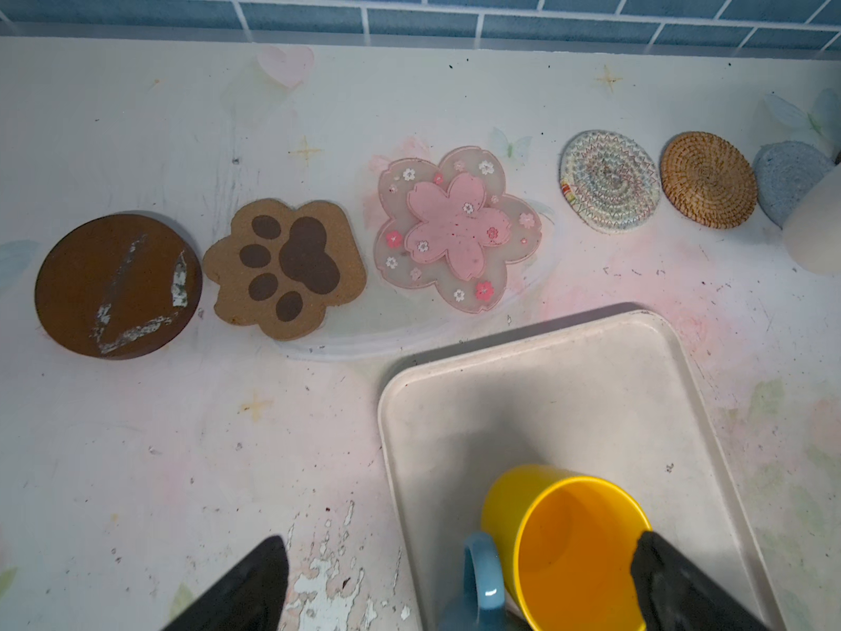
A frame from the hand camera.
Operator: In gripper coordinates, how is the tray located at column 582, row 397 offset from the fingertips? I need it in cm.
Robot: right 10.9 cm, down 9.1 cm, forward 19.1 cm
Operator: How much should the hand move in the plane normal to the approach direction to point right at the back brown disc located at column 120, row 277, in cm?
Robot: left 26.0 cm, up 0.7 cm
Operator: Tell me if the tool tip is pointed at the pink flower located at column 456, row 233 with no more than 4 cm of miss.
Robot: yep
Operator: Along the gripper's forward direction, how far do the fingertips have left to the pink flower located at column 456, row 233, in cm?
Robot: 27.1 cm
